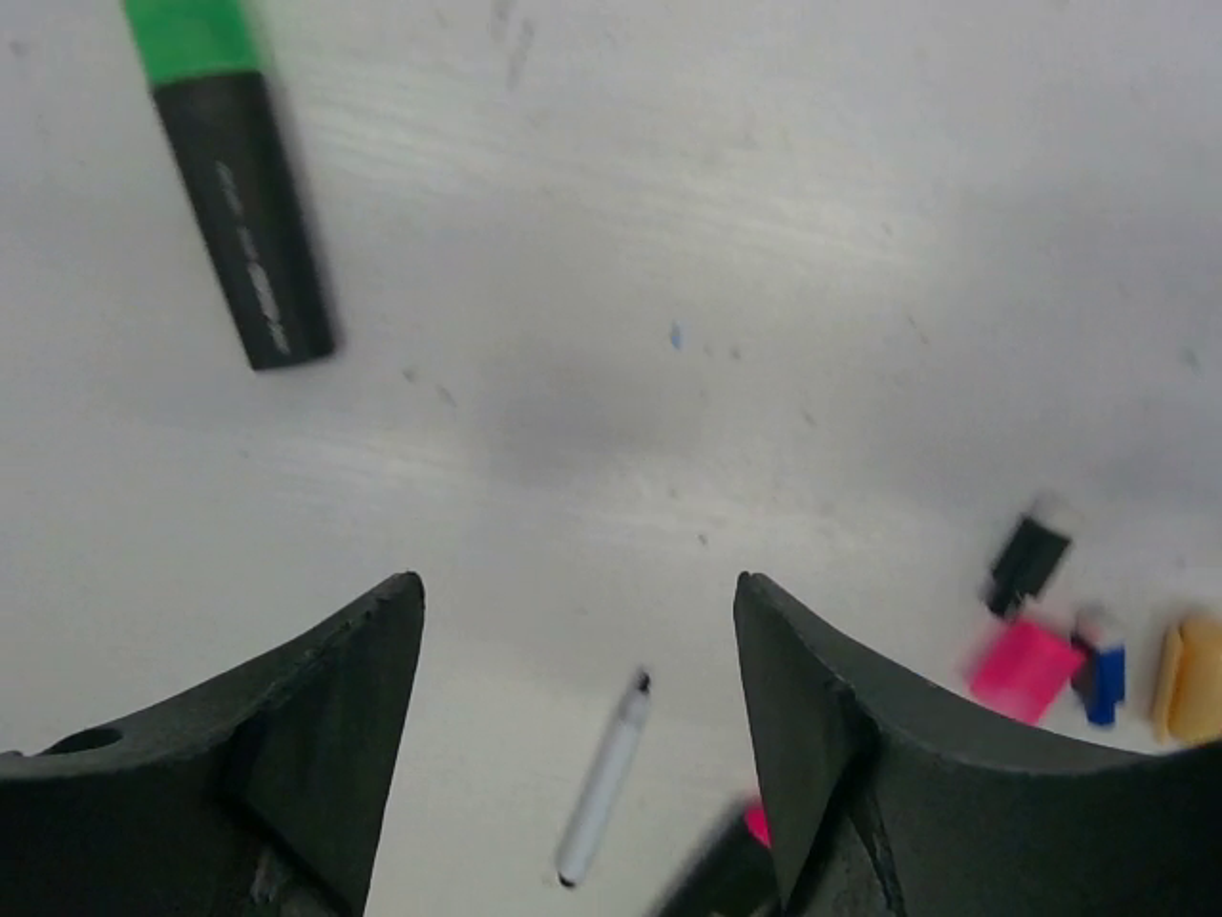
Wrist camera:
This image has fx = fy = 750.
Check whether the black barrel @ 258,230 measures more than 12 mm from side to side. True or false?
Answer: true
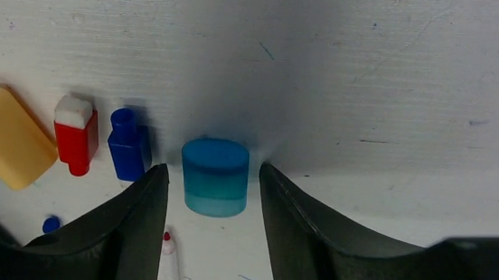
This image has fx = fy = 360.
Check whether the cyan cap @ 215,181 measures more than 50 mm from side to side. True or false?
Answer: false
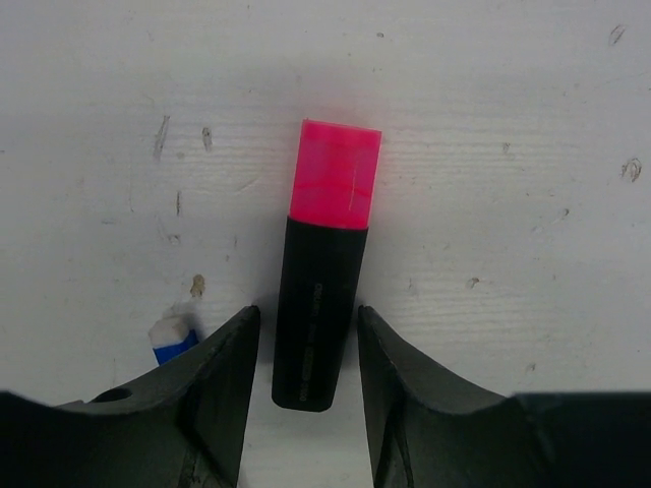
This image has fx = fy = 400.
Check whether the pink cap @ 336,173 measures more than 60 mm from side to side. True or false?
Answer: false
